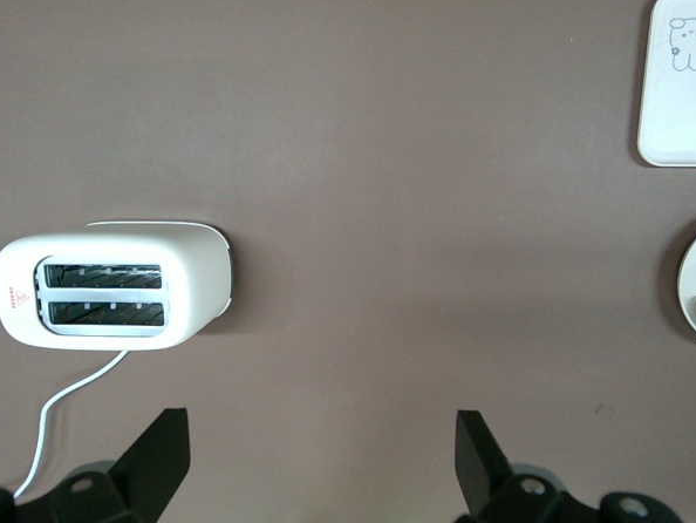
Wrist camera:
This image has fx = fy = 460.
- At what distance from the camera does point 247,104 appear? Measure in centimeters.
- 61.0 cm
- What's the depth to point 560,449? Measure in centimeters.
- 67.3 cm
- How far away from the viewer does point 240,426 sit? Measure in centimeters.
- 68.4 cm
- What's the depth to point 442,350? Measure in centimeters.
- 65.4 cm
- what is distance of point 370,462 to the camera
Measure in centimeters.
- 68.6 cm
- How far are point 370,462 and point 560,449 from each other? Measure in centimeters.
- 28.6 cm
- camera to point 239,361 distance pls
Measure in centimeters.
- 66.8 cm
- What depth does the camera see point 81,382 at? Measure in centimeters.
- 67.6 cm
